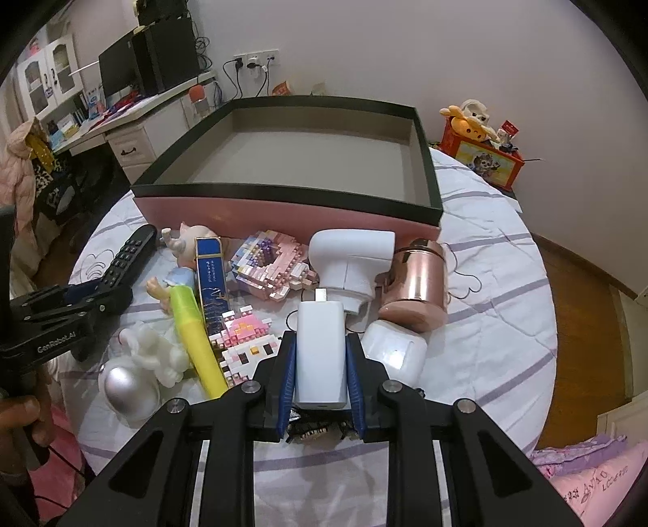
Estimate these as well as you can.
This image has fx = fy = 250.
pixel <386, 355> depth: 14.0 cm
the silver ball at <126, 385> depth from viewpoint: 10.8 cm
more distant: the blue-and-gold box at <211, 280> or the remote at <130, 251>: The remote
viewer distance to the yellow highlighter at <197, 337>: 13.6 cm
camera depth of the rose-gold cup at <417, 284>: 14.7 cm
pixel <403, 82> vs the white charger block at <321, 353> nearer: The white charger block at <321, 353>
